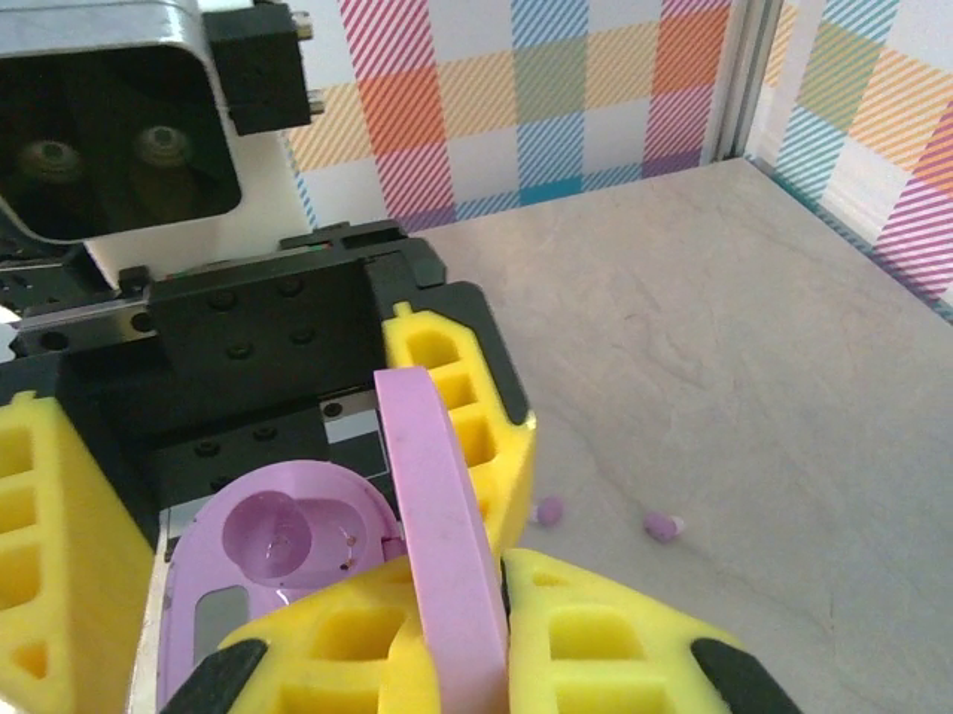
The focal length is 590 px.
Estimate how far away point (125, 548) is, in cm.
12.5
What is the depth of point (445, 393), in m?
0.127
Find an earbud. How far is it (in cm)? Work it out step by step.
Pixel: (660, 524)
Edges: (644, 523), (681, 533)
Size in the image = √((681 - 644)² + (533 - 523)²) = 38 px
Real size ≈ 2.6 cm
Depth = focal length × real size / size in the image = 590 × 2.6 / 38 = 40.4 cm
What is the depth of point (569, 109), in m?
0.703
